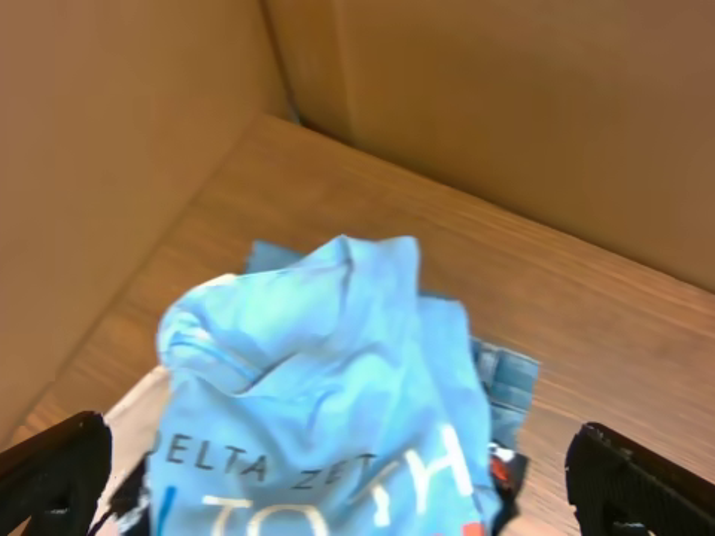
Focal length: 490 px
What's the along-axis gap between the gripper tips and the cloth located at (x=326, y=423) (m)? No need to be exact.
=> around 0.12 m
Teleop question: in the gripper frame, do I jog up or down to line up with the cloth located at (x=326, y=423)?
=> down
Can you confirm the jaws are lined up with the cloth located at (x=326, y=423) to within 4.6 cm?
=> nope
